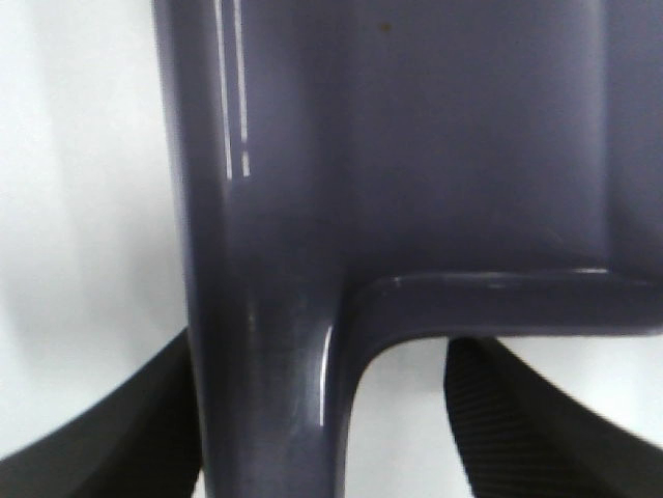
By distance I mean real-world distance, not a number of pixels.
* **straight-line distance the spot at (430,409) to the spot at (390,286):** 4.6 centimetres.
* **Euclidean distance the spot at (497,67) to the spot at (79,98):** 9.4 centimetres.
* **the spot at (79,98) z distance from camera:** 11.8 centimetres.
* **the spot at (511,275) z-depth:** 12.9 centimetres.
* **the spot at (166,279) camera range:** 13.4 centimetres.
* **the spot at (430,409) behind the spot at (497,67) (depth):** 3.8 centimetres.
* **estimated depth of the spot at (289,233):** 12.6 centimetres.
